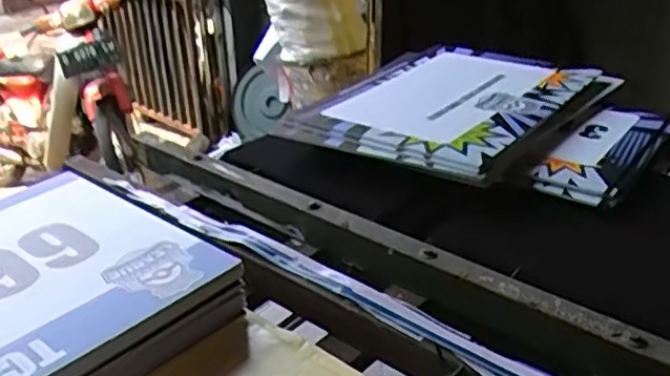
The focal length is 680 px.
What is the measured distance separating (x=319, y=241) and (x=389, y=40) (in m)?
1.386

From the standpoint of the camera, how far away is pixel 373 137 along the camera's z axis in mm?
1211

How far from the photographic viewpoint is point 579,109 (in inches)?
52.01

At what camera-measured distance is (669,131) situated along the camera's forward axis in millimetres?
1276

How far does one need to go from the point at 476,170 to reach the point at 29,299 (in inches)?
26.14

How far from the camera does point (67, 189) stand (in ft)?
3.401

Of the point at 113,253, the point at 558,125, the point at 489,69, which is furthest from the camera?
the point at 489,69

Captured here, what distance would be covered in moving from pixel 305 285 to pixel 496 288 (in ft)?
0.783

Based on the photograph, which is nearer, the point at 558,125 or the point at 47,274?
the point at 47,274

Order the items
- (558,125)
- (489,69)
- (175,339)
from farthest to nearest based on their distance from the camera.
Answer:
1. (489,69)
2. (558,125)
3. (175,339)

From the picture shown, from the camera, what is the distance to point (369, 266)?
37.99 inches

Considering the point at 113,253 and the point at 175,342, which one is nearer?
the point at 175,342

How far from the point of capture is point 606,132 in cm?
126.8

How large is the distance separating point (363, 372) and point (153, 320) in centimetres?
25.2

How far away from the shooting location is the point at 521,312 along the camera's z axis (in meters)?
0.814

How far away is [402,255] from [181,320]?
0.317 metres

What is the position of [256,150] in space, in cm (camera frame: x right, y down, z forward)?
(-14.5, -6.9, 125.6)

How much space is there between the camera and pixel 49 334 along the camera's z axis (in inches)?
28.86

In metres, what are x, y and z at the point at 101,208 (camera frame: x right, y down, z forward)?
(-0.341, 0.030, 0.987)

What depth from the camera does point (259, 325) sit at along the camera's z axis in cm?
84.7

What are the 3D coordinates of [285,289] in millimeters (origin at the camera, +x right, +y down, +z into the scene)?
(-64, 131, 872)

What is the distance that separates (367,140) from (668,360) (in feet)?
2.055

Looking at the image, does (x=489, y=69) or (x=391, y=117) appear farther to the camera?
(x=489, y=69)
